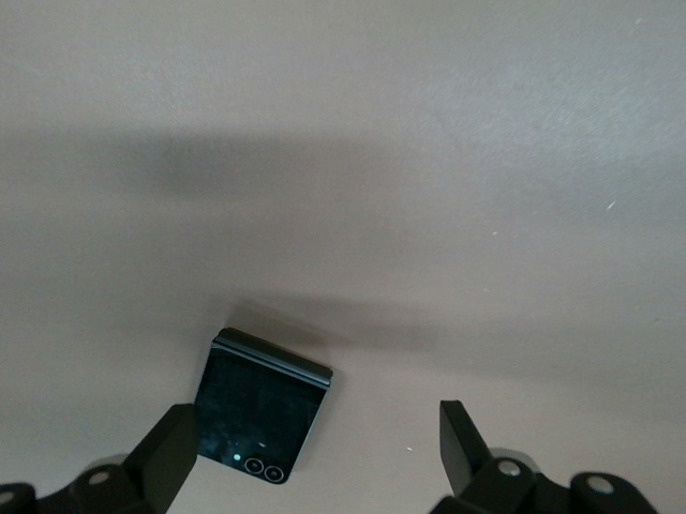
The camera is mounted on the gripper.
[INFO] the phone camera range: 242 mm
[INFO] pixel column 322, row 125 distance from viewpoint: 212 mm
